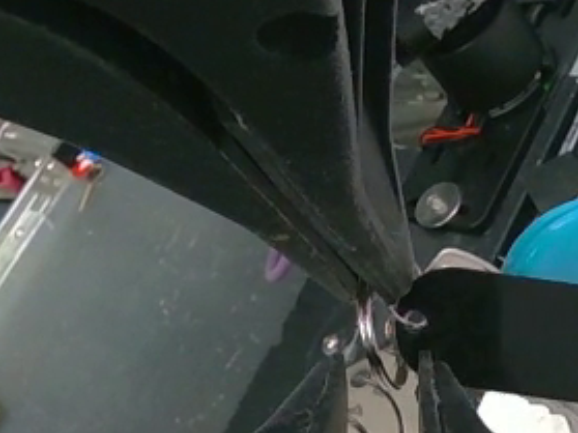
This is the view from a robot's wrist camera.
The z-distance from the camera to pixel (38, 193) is 84 cm.
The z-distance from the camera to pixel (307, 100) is 9 cm.
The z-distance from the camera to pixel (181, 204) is 66 cm.
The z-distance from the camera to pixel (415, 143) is 51 cm.
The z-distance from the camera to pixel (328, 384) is 13 cm.
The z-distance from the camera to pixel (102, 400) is 58 cm.
